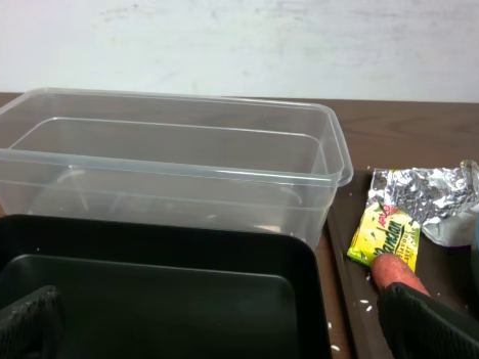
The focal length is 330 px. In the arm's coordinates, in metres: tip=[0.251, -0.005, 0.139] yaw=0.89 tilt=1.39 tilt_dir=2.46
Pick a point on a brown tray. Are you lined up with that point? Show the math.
Brown tray: at (442, 262)
Where the gripper would land if lowered vertically: below the picture
Offset right in the picture ≈ 0.200 m
Offset up in the picture ≈ 0.140 m
Picture right, in the arm's axes = (cos(yaw), sin(yaw)) = (cos(0.89), sin(0.89)) = (0.629, 0.777)
Picture up, in the arm's axes = (-sin(yaw), cos(yaw)) = (-0.777, 0.629)
Move = offset right × picture right + offset up × picture up = 0.200 × (0.629, 0.777) + 0.140 × (-0.777, 0.629) = (0.017, 0.243) m
Goal = tip + move = (0.251, -0.005) + (0.017, 0.243) = (0.268, 0.238) m
Length of the move = √(0.017² + 0.243²) = 0.244 m
Lined up (within 0.02 m)? 0.244 ≥ 0.02, so no
